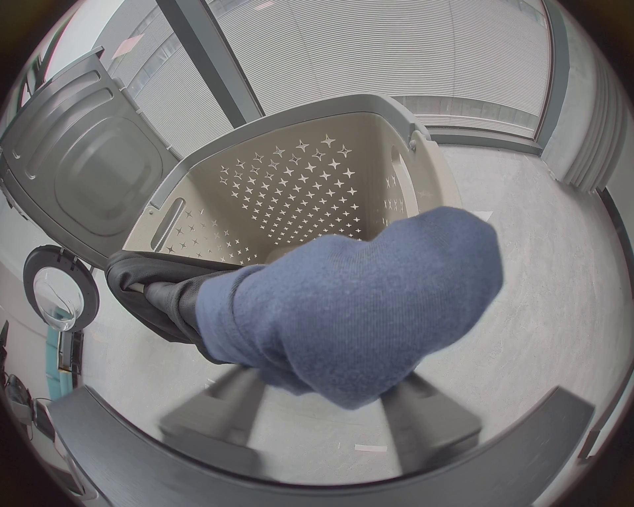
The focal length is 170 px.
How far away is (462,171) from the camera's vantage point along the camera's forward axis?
48.1 centimetres

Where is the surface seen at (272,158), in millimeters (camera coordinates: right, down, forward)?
(-76, -157, 259)

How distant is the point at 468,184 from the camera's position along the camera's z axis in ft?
1.473

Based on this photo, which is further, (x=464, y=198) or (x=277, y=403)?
(x=464, y=198)

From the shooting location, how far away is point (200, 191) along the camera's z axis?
0.960ft

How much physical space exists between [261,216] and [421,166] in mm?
363

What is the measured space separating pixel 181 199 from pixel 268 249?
0.277m

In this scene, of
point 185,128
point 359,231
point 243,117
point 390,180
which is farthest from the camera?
point 185,128

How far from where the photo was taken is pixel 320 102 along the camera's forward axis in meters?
0.179

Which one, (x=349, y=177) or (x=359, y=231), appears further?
(x=359, y=231)

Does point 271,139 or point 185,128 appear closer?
point 271,139

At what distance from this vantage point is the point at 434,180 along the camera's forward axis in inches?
2.96

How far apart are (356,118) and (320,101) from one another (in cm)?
5.2

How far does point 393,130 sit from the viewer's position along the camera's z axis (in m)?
0.135

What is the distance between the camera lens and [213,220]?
0.334 m

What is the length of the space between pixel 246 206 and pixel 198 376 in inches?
21.13

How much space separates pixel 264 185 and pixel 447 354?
515 mm

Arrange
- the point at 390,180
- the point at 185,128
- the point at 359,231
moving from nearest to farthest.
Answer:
1. the point at 390,180
2. the point at 359,231
3. the point at 185,128

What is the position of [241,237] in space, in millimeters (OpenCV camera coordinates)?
(-194, -38, 411)

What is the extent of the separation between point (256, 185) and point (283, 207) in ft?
0.247

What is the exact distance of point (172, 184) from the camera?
9.54 inches

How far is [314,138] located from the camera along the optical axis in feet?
0.730

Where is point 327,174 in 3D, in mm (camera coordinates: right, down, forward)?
(15, -133, 276)
